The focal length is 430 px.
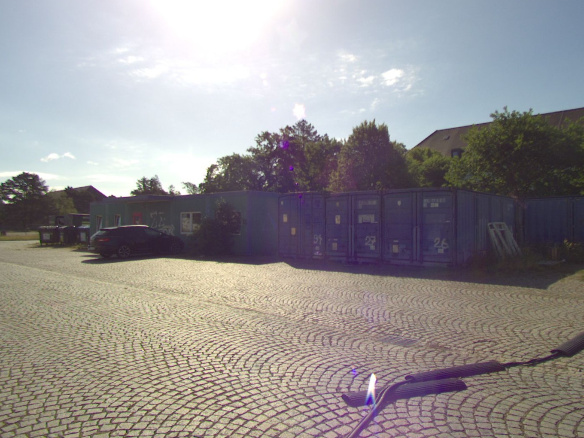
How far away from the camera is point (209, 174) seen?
5230 cm

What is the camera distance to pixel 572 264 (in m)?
15.4

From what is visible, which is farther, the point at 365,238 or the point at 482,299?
the point at 365,238

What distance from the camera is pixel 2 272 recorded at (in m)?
16.1

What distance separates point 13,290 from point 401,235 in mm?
11187

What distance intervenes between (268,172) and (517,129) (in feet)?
98.0

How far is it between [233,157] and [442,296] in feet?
145

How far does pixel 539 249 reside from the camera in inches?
674

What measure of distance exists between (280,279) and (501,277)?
21.2ft

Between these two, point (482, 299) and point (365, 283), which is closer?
point (482, 299)

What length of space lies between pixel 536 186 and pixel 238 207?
25935mm

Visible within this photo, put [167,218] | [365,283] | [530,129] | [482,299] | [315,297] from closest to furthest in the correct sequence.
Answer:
[482,299] < [315,297] < [365,283] < [167,218] < [530,129]

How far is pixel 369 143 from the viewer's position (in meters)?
44.6

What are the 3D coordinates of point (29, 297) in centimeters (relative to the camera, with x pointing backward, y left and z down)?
(-1000, 600, 175)

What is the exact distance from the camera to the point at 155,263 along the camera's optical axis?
18.9 meters

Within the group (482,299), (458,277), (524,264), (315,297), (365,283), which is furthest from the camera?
(524,264)

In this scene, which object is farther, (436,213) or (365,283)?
(436,213)

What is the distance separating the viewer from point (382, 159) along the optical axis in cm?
4410

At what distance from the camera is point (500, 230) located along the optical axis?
15.9m

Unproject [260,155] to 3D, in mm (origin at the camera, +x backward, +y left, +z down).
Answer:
(-53152, 3892, -7672)

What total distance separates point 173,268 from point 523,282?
40.0ft

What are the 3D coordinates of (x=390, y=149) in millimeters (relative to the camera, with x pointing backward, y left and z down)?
(-45561, -10630, -7243)

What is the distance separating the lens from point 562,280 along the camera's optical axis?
11480 millimetres
